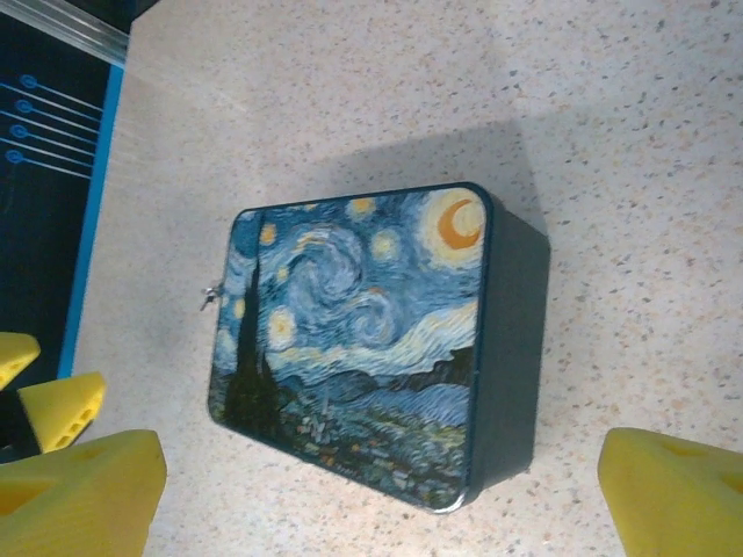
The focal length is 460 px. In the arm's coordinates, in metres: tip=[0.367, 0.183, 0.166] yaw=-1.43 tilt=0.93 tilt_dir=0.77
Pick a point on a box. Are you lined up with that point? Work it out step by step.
Box: pixel (377, 345)
Going straight down, the gripper lands at: (584, 417)
Error right in the image ≈ -0.061 m
Error up in the image ≈ 0.033 m
Image right, in the arm's axes = (cos(yaw), sin(yaw)) = (cos(-1.43), sin(-1.43)) = (0.140, -0.990)
Image up, in the arm's axes = (-sin(yaw), cos(yaw)) = (0.990, 0.140)
Move = error right · image right + error up · image up = -0.061 · (0.140, -0.990) + 0.033 · (0.990, 0.140) = (0.024, 0.065) m
Goal = tip + move = (0.367, 0.183) + (0.024, 0.065) = (0.391, 0.248) m
Length of the move = √(0.024² + 0.065²) = 0.069 m
Lined up (within 0.02 m)? 0.069 ≥ 0.02, so no
